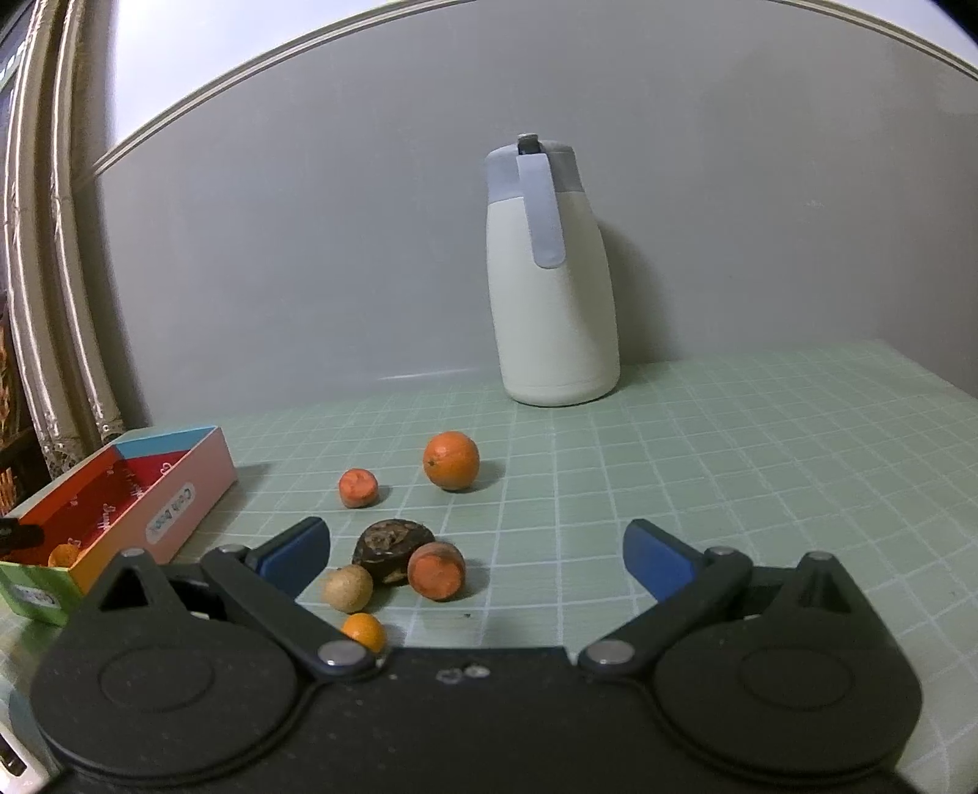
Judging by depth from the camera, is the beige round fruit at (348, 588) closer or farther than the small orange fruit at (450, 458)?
closer
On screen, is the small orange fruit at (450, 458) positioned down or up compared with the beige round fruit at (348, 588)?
up
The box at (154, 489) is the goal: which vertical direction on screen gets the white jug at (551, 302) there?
down
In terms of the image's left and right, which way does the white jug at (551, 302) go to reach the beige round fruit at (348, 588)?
left
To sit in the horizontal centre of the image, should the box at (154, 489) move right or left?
right
